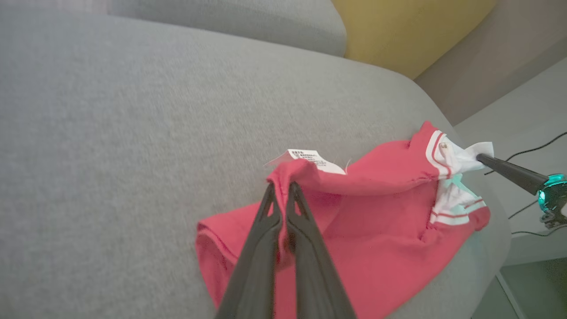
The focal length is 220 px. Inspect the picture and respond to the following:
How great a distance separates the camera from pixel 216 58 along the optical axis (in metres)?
0.26

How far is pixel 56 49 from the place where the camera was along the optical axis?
177mm

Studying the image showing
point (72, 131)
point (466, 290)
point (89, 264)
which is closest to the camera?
point (89, 264)

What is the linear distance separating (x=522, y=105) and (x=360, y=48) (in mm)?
712

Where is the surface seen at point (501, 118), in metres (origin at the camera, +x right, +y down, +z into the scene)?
(0.892, -0.209, 0.846)

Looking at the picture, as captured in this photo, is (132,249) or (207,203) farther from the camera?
(207,203)

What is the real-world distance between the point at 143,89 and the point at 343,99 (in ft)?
0.85

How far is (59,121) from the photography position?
14.9cm

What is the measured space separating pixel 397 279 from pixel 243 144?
0.664ft

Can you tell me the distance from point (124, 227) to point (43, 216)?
4.4cm

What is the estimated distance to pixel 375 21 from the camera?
60.5 cm

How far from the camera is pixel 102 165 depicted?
0.485ft

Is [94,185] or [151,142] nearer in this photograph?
[94,185]

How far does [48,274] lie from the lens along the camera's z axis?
112 millimetres

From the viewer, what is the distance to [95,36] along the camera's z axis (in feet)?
0.66

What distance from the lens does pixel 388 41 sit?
605 mm

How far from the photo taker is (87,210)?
0.13 m

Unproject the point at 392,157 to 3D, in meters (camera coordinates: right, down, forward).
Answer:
(0.142, -0.015, 0.281)

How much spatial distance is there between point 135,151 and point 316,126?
18.9cm

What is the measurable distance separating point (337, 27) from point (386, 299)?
0.66m

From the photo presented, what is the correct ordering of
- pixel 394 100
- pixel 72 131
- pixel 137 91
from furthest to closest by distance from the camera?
pixel 394 100
pixel 137 91
pixel 72 131

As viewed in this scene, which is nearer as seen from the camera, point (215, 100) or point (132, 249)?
point (132, 249)

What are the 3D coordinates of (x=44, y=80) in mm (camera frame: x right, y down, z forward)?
(-187, -69, 158)
